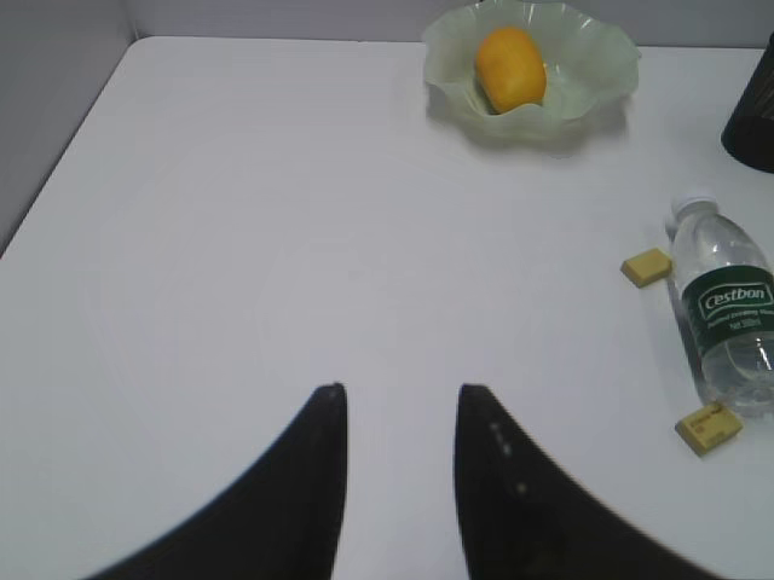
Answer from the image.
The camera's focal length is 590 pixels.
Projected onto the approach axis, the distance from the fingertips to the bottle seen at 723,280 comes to 10.2 inches.
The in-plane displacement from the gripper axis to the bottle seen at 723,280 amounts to 8.4 inches to the right and 2.9 inches down.
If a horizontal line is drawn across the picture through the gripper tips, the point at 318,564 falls below it.
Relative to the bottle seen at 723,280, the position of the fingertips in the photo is lower.
